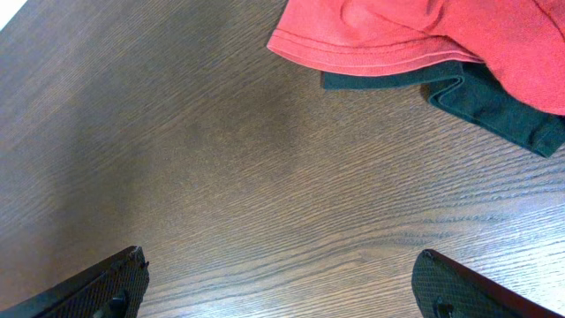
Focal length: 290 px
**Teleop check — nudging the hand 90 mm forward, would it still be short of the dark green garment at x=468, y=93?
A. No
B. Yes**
B

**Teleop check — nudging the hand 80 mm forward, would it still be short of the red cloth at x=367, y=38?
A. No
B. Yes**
B

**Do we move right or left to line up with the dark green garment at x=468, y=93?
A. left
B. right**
B

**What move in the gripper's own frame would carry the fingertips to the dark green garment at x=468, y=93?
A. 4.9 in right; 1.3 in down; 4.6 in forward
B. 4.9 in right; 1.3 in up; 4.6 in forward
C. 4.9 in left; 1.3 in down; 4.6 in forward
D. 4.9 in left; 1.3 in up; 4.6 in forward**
B

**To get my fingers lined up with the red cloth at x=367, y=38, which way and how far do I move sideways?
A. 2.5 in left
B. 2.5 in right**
B

